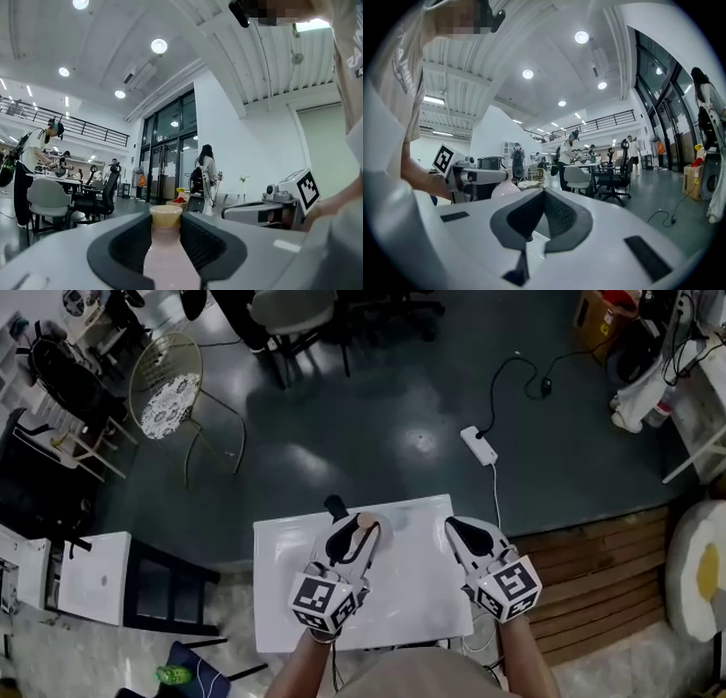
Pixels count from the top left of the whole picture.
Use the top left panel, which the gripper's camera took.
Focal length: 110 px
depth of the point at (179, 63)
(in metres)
approx. 4.132 metres
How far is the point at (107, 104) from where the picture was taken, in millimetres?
approx. 5423 millimetres
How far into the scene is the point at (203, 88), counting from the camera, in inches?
approx. 140.3 inches
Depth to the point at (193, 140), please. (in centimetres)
approx. 373.3 centimetres
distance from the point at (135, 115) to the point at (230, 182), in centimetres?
approx. 581.4 centimetres
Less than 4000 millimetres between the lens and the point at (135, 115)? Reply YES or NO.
NO
